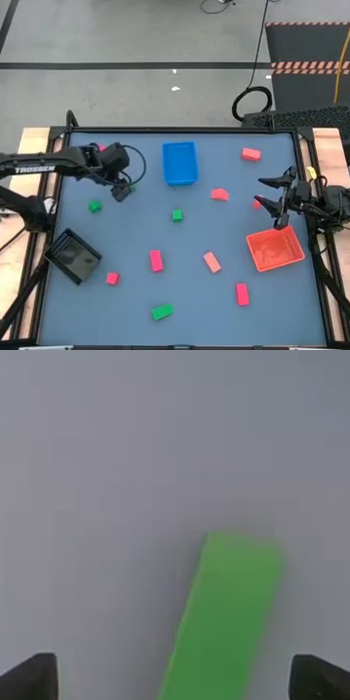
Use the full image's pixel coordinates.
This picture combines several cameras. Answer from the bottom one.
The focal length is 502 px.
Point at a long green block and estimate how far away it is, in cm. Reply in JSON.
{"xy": [214, 653], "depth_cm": 15.1}
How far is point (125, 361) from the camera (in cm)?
16.6
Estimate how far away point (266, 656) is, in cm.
16.5
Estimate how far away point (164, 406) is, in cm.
16.6
